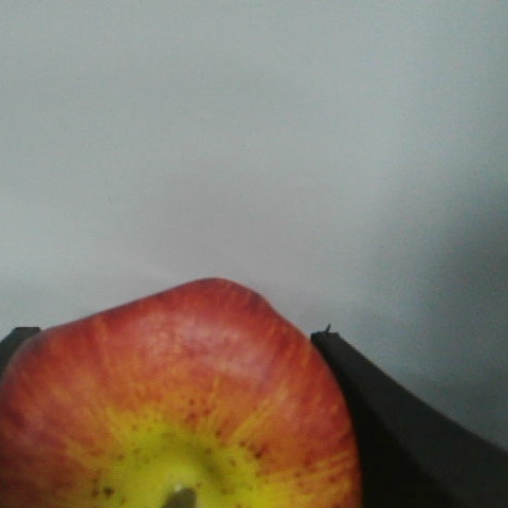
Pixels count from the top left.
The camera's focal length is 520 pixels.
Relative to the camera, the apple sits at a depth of 82 millimetres.
